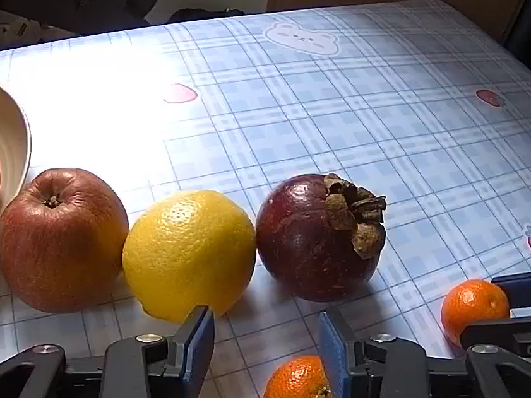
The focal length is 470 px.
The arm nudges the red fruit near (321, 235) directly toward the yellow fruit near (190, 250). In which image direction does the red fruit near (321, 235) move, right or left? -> left
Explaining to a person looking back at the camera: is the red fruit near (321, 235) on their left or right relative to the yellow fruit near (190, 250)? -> left
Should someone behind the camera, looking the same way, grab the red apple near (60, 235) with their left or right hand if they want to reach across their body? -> right
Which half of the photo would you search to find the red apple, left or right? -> left
